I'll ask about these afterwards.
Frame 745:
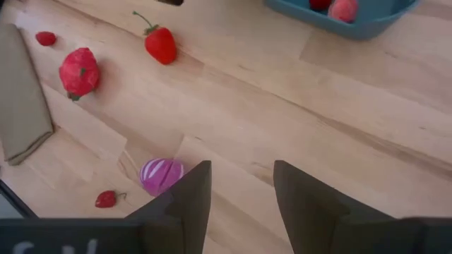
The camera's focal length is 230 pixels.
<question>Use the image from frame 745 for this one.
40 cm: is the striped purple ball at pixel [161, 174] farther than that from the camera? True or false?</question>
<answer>False</answer>
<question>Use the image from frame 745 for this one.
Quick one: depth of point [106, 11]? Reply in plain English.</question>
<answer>Relative to the camera, point [106, 11] sits at a depth of 35.7 cm.</answer>
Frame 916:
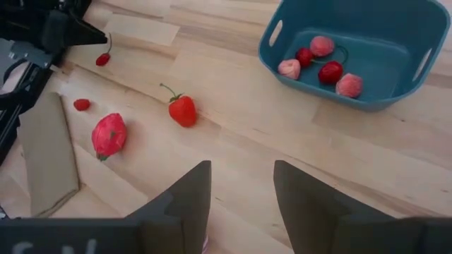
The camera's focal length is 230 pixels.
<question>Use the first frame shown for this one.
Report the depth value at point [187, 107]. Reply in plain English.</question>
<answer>From where the picture was taken, point [187, 107] is about 29.3 cm away.</answer>
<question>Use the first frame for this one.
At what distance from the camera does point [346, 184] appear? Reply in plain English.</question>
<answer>Point [346, 184] sits 22.6 cm from the camera.</answer>
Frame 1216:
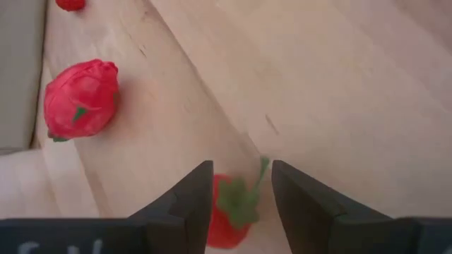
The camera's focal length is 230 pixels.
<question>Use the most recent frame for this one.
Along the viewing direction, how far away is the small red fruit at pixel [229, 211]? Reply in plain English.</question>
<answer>The camera depth at the small red fruit at pixel [229, 211] is 13.4 cm.</answer>
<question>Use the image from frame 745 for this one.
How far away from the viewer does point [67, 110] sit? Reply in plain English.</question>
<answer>The z-distance from the camera to point [67, 110] is 36.9 cm.</answer>
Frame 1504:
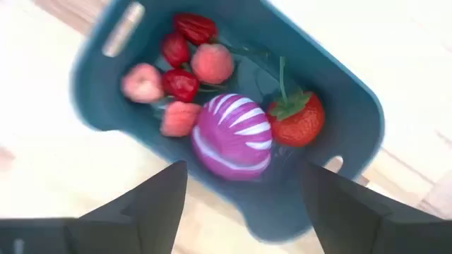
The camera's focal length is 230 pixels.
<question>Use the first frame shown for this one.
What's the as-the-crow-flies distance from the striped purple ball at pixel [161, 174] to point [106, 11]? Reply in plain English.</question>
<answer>The 3D distance between the striped purple ball at pixel [161, 174] and point [106, 11] comes to 28.3 cm.</answer>
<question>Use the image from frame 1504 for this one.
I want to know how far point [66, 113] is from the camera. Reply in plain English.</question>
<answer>The camera sees point [66, 113] at a depth of 17.3 cm.</answer>
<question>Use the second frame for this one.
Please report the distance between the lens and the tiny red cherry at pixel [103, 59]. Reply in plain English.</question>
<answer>The range from the camera to the tiny red cherry at pixel [103, 59] is 45.6 cm.</answer>
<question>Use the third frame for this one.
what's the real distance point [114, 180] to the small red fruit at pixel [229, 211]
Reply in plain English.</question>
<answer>The Euclidean distance from point [114, 180] to the small red fruit at pixel [229, 211] measures 10.8 cm.</answer>
